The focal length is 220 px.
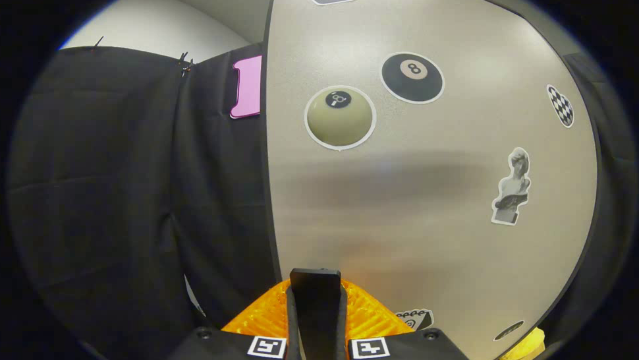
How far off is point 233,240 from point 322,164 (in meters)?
0.85

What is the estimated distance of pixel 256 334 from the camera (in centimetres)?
6.6

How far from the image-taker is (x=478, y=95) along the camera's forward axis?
115 mm

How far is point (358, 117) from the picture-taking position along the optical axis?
0.463ft

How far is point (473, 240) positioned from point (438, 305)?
0.08 meters

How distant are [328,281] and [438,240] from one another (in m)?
0.09

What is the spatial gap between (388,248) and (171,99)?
1.21 m

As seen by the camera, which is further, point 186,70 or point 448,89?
point 186,70

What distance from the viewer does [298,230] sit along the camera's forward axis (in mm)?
156

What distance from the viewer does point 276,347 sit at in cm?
5.5

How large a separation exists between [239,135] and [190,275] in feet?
2.67

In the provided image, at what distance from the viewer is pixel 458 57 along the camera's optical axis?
0.12m

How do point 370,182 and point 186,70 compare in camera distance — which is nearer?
point 370,182

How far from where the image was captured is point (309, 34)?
0.14m

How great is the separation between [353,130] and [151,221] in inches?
37.74

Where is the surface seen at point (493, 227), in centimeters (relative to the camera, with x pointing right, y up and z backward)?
(13.6, -3.8, -11.9)

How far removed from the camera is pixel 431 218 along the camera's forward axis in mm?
134

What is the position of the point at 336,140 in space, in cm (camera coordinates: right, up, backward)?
(1.2, 3.1, -14.5)

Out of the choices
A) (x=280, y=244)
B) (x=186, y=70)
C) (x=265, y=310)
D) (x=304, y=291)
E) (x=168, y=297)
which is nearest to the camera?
(x=265, y=310)

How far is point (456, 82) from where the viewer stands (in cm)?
11.9

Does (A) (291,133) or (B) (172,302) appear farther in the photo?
(B) (172,302)

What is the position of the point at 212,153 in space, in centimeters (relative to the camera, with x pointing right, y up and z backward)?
(-47.3, 14.1, -84.7)

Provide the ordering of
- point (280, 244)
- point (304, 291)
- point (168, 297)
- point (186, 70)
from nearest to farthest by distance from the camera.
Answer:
point (304, 291) < point (280, 244) < point (168, 297) < point (186, 70)
